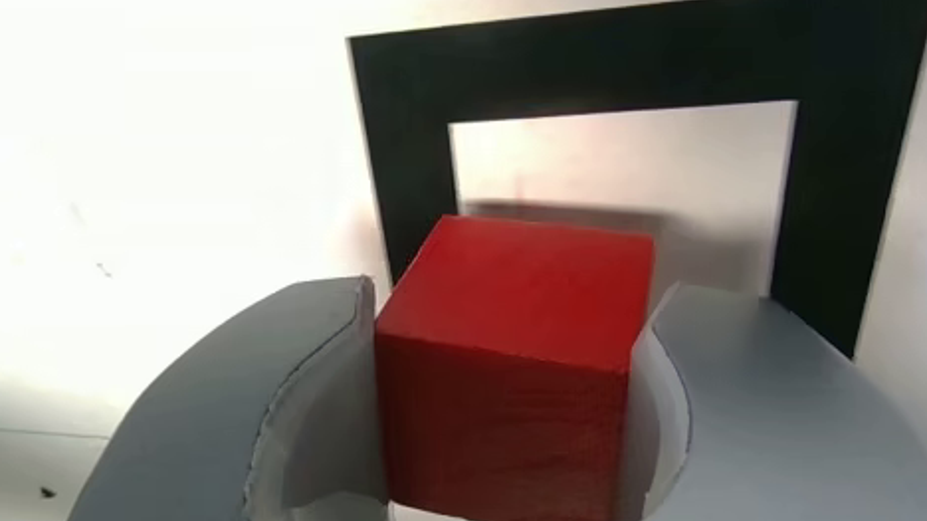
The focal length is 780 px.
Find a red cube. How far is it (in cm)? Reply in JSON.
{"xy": [512, 321], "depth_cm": 11.6}
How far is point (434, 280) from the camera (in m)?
0.126
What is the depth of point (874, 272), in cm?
14.8
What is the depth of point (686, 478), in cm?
7.2
